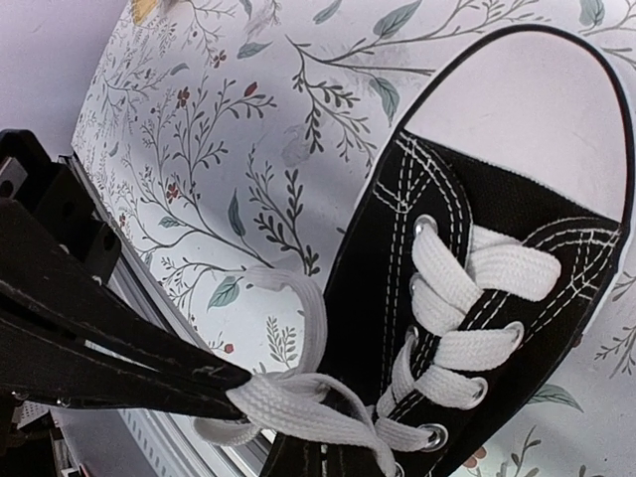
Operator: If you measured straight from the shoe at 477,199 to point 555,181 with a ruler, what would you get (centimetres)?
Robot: 2.1 cm.
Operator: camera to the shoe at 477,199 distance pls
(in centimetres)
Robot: 8.0 cm.
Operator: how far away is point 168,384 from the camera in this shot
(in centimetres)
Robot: 6.2 cm.
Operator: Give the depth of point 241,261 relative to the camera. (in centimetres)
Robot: 18.3 cm.
